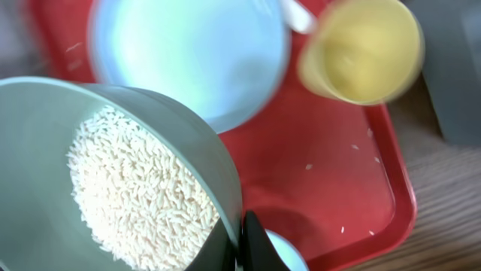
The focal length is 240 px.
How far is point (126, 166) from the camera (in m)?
0.117
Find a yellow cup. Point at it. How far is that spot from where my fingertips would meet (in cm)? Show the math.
Where the fingertips would meet: at (238, 222), depth ≈ 9.5 cm
Yellow cup: at (361, 57), depth ≈ 22.1 cm
Forward = object depth − fingertip depth = 22.1 − 9.5 = 12.6 cm
Right of the fingertips ≈ 11.1 cm
Down from the fingertips ≈ -10.5 cm
Total distance = √(forward² + right² + down²) = √(12.6² + 11.1² + (-10.5)²) = 19.8 cm
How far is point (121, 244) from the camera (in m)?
0.126
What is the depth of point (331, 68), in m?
0.249
